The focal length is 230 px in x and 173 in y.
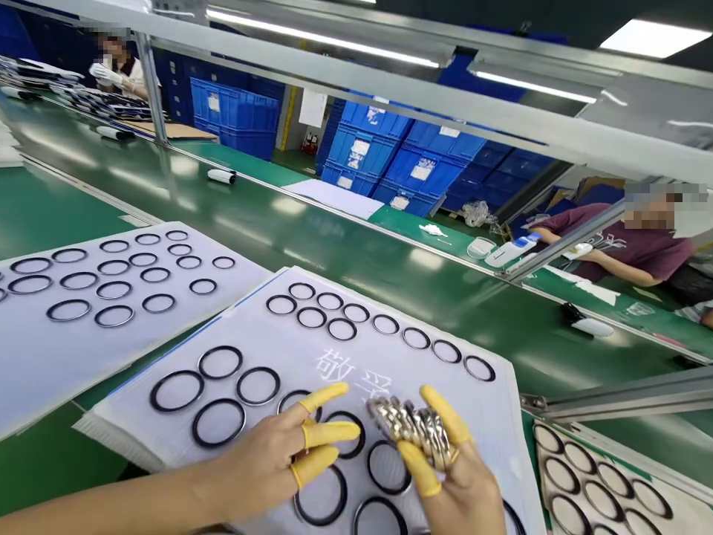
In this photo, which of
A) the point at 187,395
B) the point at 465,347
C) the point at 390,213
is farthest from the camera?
the point at 390,213

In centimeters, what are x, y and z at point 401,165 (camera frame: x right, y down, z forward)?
(26.8, -82.9, 146.7)

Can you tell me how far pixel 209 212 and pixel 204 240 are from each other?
150.1 centimetres

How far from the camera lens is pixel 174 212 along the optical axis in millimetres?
1566

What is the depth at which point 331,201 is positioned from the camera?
1.187 m

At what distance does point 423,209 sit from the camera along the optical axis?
5.535 ft

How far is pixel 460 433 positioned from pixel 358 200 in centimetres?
126.8

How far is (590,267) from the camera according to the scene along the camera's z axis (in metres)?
1.547

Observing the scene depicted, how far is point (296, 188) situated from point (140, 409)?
1.232 meters

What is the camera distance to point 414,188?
1.541 metres

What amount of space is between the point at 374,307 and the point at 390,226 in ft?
2.674

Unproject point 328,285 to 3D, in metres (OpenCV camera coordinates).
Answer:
(-0.063, 0.051, 0.499)

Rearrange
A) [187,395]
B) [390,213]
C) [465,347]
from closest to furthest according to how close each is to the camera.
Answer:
[187,395] → [465,347] → [390,213]

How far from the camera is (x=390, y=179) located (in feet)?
5.085

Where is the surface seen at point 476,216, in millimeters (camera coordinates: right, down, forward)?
(1909, -1118, 4104)

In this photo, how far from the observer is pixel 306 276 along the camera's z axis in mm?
500

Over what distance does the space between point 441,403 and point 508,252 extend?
1.072 metres

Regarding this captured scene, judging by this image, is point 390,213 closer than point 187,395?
No

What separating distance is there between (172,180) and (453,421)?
80.64 inches

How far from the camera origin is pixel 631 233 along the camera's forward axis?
1407mm

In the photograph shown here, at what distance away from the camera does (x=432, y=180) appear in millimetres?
1479
